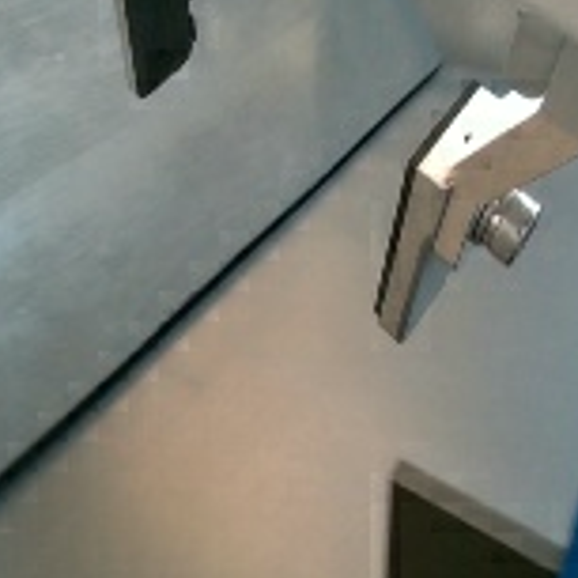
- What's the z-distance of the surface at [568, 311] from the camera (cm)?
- Approximately 30.4 cm.
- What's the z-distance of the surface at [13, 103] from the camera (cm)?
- Approximately 29.1 cm.
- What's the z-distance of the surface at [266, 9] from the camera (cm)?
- Approximately 43.0 cm.
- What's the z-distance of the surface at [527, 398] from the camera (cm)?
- Approximately 26.3 cm.
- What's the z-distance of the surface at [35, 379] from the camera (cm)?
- Approximately 25.2 cm.
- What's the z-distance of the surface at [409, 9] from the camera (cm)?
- Approximately 54.7 cm.
